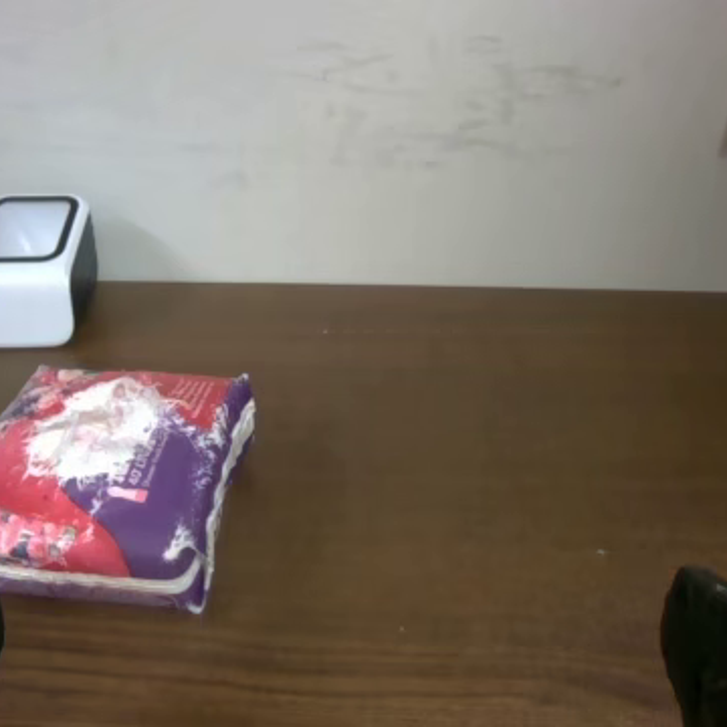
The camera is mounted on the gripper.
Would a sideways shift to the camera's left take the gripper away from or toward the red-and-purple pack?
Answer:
toward
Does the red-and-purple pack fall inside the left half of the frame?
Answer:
yes
